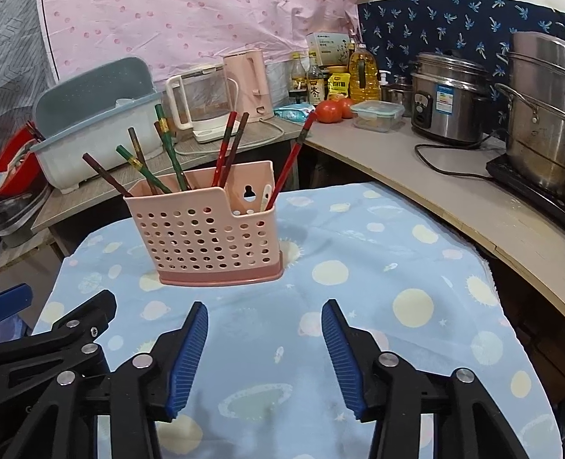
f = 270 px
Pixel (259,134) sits 726mm from the camera.
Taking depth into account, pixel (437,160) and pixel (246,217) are 518mm apart.
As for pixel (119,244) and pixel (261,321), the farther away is pixel (119,244).
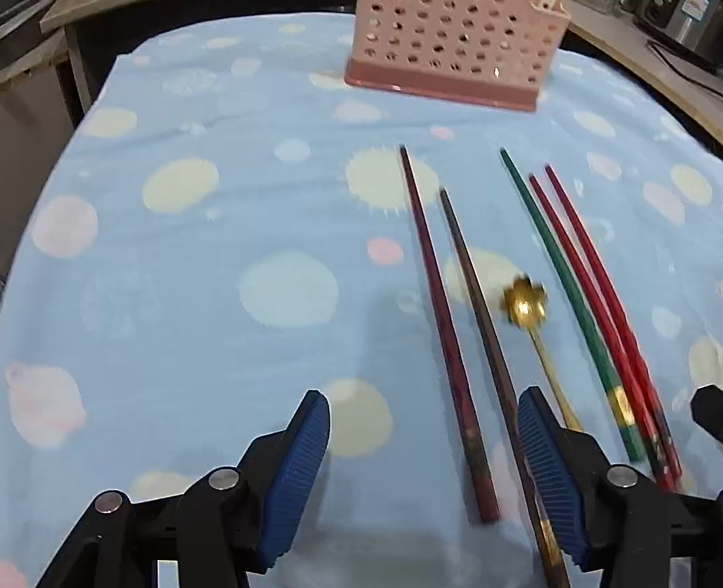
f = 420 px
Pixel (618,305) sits 212mm from the camera.
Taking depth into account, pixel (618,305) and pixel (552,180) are 117mm apart.
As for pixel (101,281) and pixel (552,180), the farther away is pixel (552,180).
